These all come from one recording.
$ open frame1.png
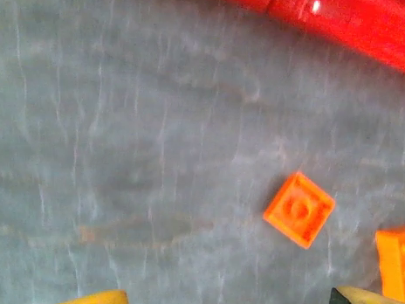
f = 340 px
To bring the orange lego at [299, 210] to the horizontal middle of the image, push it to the left.
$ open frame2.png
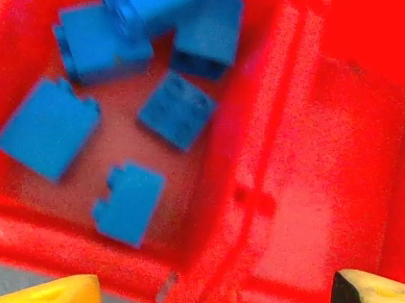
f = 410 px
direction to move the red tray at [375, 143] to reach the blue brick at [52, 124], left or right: left
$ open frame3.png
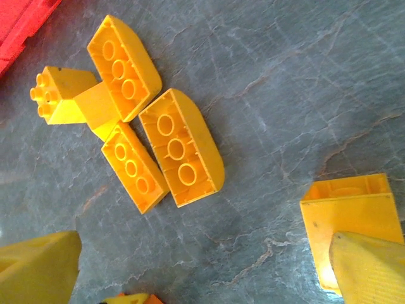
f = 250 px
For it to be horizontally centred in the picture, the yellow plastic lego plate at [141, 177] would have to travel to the right.
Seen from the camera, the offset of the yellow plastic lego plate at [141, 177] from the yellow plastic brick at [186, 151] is 36 mm left, 19 mm down and 38 mm forward.
